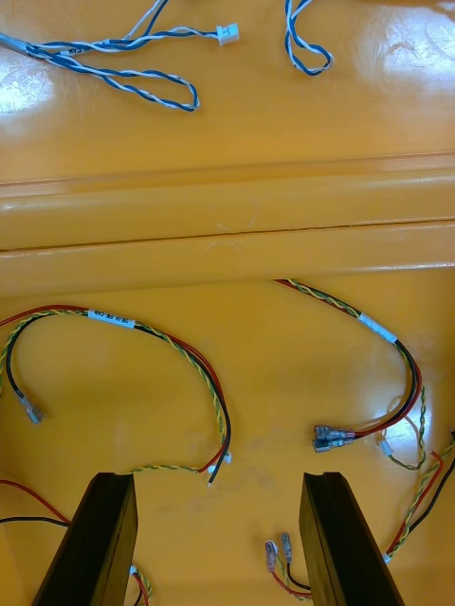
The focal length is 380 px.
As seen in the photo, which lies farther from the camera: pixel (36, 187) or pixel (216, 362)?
pixel (216, 362)
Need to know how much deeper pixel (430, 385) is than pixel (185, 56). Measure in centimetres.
5.2
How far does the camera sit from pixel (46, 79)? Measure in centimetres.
15.3
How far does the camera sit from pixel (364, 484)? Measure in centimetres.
22.5
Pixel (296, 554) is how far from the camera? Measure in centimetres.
24.4
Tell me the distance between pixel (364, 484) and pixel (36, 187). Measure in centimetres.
24.0
